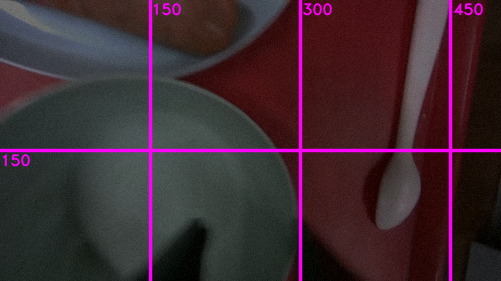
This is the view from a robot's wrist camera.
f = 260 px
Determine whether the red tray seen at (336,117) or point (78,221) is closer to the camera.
point (78,221)

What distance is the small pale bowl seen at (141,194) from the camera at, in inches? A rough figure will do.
5

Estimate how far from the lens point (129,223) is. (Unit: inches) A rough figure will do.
5

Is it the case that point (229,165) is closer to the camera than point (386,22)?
Yes

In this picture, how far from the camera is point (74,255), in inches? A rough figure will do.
5

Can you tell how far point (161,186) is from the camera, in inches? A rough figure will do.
5

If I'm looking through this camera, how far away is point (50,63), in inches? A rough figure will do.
5

